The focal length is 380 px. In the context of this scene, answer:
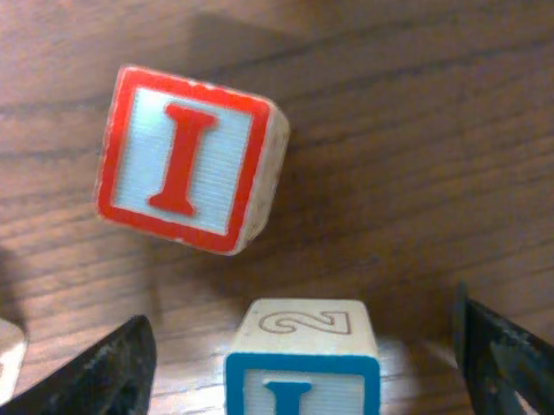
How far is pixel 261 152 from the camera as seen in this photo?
0.220ft

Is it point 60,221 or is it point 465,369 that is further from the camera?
point 60,221

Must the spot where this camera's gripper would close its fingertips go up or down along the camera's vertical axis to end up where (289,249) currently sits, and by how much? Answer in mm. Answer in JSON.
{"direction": "up", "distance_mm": 23}

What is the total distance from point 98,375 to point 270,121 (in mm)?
55

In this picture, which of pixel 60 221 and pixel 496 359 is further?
pixel 60 221

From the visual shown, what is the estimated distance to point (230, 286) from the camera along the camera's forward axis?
0.336ft

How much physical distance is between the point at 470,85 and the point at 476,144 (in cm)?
1.5

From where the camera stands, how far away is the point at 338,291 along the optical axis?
0.324ft

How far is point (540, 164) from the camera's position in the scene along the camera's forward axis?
0.089 meters

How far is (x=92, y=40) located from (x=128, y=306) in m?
0.073

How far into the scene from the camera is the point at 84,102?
0.103 meters

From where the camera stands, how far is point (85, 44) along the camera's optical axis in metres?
0.101

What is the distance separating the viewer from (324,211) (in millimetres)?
97

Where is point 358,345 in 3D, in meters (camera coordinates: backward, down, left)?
(-0.071, 0.026, -0.016)

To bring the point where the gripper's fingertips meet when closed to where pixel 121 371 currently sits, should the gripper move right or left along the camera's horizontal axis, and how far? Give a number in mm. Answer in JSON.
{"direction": "left", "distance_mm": 35}

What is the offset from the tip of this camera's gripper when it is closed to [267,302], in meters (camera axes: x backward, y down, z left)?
(-0.004, -0.010, 0.007)

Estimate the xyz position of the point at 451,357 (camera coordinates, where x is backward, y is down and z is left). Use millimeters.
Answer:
(-96, 40, -46)

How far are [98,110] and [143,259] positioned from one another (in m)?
0.042

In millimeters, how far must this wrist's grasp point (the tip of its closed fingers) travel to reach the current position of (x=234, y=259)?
26

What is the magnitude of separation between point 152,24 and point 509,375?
114 millimetres

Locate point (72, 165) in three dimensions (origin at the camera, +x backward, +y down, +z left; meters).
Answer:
(-0.105, -0.012, 0.056)

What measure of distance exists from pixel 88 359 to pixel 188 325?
0.037 metres

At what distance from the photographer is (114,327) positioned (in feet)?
0.354

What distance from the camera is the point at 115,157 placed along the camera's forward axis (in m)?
0.071
